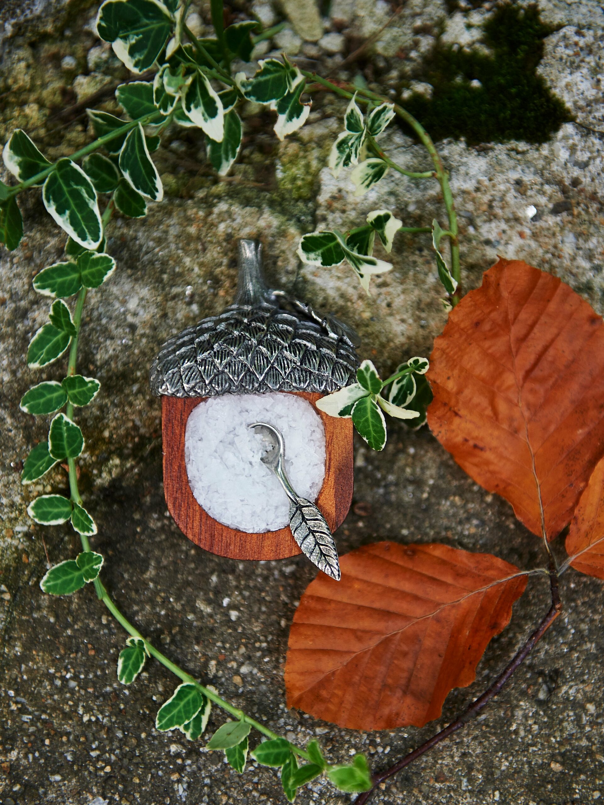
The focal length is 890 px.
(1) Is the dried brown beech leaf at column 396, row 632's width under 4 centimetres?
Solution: Nope
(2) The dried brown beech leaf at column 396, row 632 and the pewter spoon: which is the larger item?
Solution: The dried brown beech leaf
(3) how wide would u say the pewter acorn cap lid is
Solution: 6.4 centimetres
